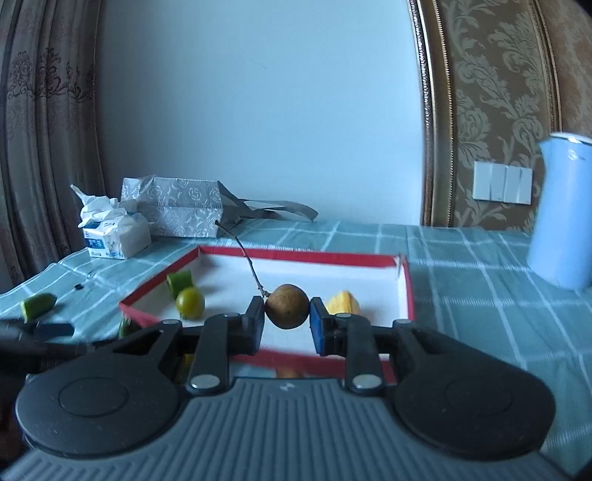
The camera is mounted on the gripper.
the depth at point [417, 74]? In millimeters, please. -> Approx. 501 millimeters
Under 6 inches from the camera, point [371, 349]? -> Yes
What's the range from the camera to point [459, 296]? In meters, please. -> Approx. 0.30 meters
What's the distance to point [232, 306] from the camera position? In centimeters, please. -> Approx. 33 centimeters
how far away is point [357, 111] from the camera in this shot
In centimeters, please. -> Approx. 65 centimeters
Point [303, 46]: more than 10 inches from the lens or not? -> Yes
